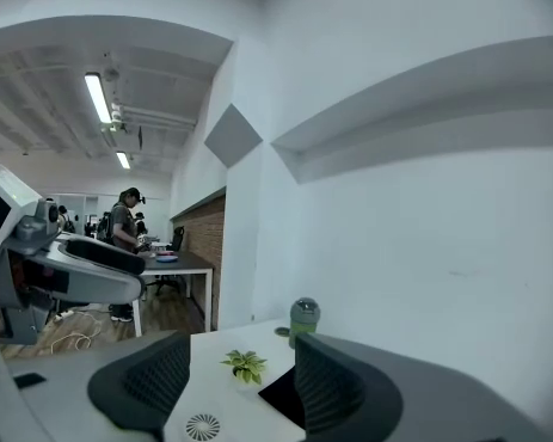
<question>Estimate the distance from the camera to point <319, 240>. In centimetres, please. Number only.</question>
<answer>68.2</answer>
<question>Hey, which is nearer the camera, point <210, 258> or point <302, 90>?</question>
<answer>point <302, 90></answer>
<question>please estimate depth for point <369, 190>
In centimetres, please. Number only.</question>
<answer>54.3</answer>
<question>What's the depth of point <276, 369> in this frame? In centimetres, please. Number only.</question>
<answer>36.4</answer>
<question>I'd like the distance from the camera to point <110, 170>. In centimetres, please. Number only.</question>
<answer>333.7</answer>
<question>How far into the scene is point <146, 171>, counting from the camera? In centimetres, please. Number only.</question>
<answer>386.6</answer>
<question>Measure the straight-line distance from point <276, 369> to point <210, 258>. In centimetres, please. Number only.</question>
<answer>159.3</answer>
